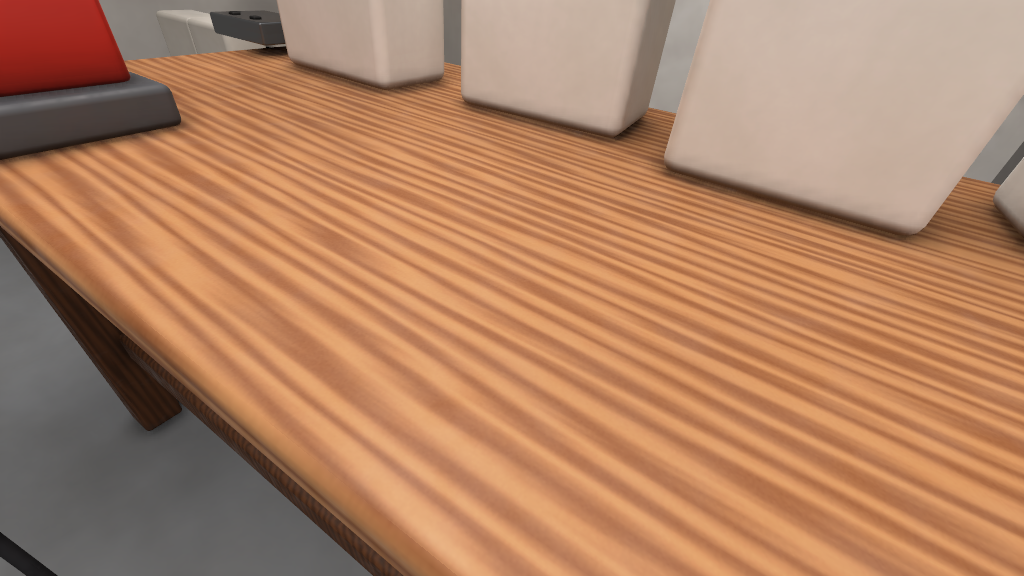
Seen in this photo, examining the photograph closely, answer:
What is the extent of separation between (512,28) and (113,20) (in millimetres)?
2569

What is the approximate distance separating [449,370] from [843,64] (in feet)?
1.803

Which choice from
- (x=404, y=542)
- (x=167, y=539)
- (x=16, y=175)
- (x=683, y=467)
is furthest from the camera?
(x=167, y=539)

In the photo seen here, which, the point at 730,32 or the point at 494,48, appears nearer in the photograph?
the point at 730,32

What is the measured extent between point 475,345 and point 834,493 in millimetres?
245

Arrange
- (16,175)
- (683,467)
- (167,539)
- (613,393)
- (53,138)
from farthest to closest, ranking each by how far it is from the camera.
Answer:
(167,539)
(53,138)
(16,175)
(613,393)
(683,467)

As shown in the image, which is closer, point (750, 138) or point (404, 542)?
point (404, 542)

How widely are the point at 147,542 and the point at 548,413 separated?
3.850 feet

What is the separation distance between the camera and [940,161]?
476 millimetres

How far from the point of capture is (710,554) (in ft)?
0.731

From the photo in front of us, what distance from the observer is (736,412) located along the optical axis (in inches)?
11.75

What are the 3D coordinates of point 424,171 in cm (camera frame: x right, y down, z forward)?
(-12.0, -16.0, 58.9)

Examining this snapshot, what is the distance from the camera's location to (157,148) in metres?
0.581

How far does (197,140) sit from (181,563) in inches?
35.61

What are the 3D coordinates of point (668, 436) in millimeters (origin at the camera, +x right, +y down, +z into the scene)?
(101, 96, 278)

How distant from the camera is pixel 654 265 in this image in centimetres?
44.2

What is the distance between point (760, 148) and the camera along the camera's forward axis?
0.566 meters

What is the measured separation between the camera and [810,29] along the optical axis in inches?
19.09

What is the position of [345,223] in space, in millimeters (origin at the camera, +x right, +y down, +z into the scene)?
(-179, -69, 462)

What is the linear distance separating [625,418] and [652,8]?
65.2cm

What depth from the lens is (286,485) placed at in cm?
76.5

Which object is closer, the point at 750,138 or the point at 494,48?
the point at 750,138

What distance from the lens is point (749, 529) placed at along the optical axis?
235 millimetres
